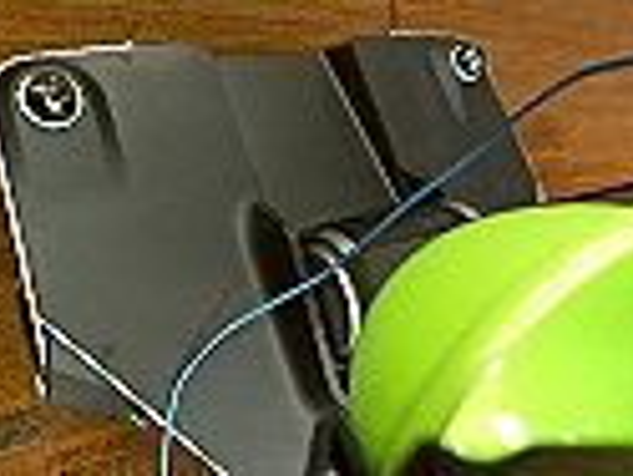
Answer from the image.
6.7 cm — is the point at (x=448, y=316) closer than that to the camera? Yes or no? no
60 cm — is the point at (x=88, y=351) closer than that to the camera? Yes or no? yes
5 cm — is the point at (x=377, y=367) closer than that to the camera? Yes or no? no
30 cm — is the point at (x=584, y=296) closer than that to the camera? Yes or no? yes
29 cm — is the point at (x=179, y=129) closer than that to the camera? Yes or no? no
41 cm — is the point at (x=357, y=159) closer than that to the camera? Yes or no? no
